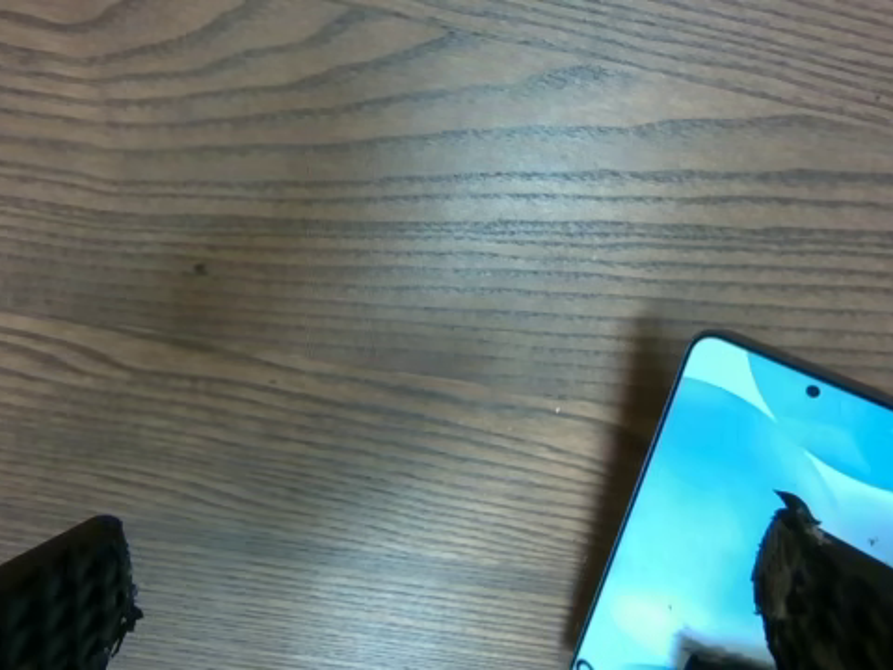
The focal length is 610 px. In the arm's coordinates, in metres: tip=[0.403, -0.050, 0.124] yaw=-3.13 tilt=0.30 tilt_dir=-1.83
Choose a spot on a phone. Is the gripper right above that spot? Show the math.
Phone: pixel (773, 427)
Spot straight below the gripper: (394, 368)
Error right in the picture ≈ 0.113 m
Error up in the picture ≈ -0.008 m
Picture right, in the arm's axes = (cos(yaw), sin(yaw)) = (cos(-3.13), sin(-3.13)) = (-1.000, -0.012)
Picture up, in the arm's axes = (-sin(yaw), cos(yaw)) = (0.012, -1.000)
Move = error right × picture right + error up × picture up = 0.113 × (-1.000, -0.012) + (-0.008) × (0.012, -1.000) = (-0.113, 0.007) m
Target = tip + move = (0.403, -0.050) + (-0.113, 0.007) = (0.290, -0.043) m
Length of the move = √((-0.113)² + 0.007²) = 0.113 m
Lined up (within 0.02 m)? 0.113 ≥ 0.02, so no
